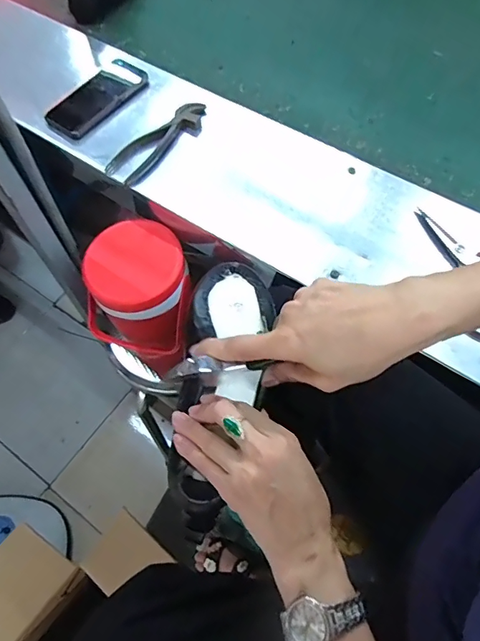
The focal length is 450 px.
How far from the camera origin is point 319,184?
653mm

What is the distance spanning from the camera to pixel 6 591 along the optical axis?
87.0cm

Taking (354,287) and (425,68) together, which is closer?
(354,287)

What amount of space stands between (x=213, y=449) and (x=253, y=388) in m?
0.070

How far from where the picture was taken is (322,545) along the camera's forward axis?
309 mm

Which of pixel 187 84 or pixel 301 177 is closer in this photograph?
pixel 301 177

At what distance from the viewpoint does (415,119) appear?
744 millimetres

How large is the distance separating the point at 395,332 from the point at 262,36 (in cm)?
78.6

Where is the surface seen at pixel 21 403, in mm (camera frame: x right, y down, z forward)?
(-646, 244, 1340)

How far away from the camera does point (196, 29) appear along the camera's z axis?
2.801 feet

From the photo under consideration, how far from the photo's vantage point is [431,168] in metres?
0.697

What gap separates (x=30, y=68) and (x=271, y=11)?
47.2 centimetres

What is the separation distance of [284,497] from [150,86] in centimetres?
69.6

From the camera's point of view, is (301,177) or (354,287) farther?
(301,177)

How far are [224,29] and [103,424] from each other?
3.293 ft

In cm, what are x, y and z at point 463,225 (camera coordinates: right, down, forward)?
(29.5, -12.6, 60.0)

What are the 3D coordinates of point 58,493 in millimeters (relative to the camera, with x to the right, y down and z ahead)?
(-478, 455, 1194)

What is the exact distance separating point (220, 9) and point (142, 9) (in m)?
0.161

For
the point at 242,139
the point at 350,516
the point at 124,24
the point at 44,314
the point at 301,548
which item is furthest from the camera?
the point at 44,314

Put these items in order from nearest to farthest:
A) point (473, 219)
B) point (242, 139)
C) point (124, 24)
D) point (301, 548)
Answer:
1. point (301, 548)
2. point (473, 219)
3. point (242, 139)
4. point (124, 24)

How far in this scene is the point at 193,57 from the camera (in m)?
0.817

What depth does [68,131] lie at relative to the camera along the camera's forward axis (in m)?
0.716

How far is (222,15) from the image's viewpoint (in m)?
0.882
